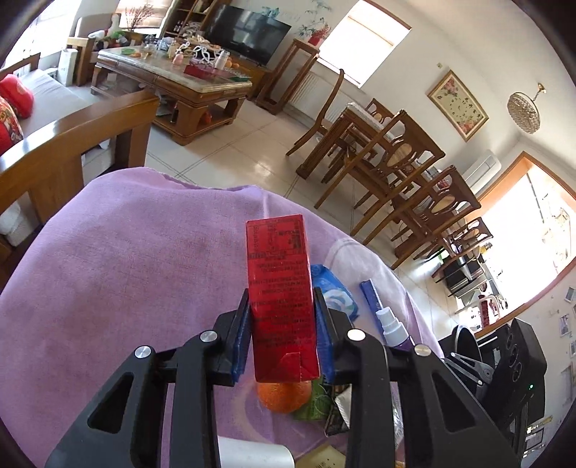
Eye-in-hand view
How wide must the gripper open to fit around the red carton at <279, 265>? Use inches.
1.2 inches

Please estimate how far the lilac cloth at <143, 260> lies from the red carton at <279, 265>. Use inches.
4.0 inches

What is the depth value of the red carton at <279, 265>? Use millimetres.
106 millimetres

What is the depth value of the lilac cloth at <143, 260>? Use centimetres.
13.6 centimetres

